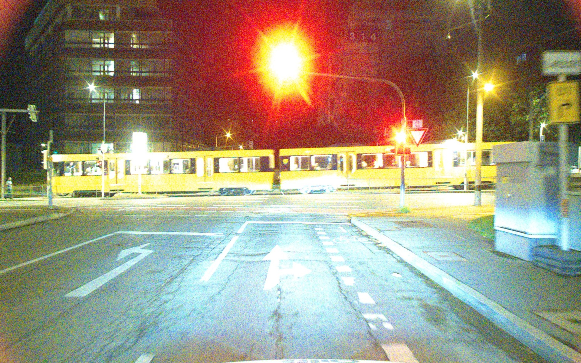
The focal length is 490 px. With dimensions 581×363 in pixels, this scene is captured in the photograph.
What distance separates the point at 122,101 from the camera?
70.3 metres

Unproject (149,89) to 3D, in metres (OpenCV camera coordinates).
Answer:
(-21.14, -12.33, 70.97)

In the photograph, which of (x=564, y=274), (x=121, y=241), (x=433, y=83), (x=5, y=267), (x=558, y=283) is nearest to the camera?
(x=558, y=283)

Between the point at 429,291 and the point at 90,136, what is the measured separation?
235ft

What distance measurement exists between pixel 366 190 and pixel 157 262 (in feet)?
92.4

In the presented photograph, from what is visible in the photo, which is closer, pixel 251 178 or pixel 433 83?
pixel 251 178

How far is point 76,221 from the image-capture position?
15.7 m

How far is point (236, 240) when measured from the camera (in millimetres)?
11121

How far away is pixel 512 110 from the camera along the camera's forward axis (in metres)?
62.3

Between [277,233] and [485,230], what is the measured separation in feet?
16.8

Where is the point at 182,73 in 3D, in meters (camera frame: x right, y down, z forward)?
(-17.71, -15.75, 77.05)

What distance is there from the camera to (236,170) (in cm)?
3839

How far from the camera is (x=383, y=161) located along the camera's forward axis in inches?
1479

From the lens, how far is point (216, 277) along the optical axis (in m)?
7.13

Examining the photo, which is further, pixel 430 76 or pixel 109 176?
pixel 430 76

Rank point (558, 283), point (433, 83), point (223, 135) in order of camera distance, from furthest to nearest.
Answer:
1. point (223, 135)
2. point (433, 83)
3. point (558, 283)

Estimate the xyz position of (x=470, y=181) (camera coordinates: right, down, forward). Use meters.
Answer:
(13.02, 0.21, 36.29)

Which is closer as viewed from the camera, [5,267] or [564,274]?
[564,274]

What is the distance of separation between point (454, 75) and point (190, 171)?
125 feet

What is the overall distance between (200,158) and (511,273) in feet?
110

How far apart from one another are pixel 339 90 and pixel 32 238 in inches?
2802

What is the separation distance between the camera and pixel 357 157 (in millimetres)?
37748

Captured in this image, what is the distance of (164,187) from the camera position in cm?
3891
